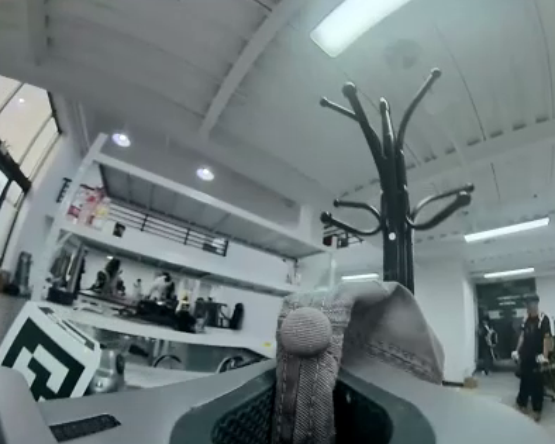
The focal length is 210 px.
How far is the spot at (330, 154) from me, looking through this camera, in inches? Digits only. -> 87.5
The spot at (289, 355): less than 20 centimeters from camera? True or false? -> true
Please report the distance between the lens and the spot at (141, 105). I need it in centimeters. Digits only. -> 189.1
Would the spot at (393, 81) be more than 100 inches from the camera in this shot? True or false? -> false
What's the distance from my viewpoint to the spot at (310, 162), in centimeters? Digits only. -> 242.5
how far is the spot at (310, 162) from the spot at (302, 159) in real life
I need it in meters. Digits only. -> 0.104
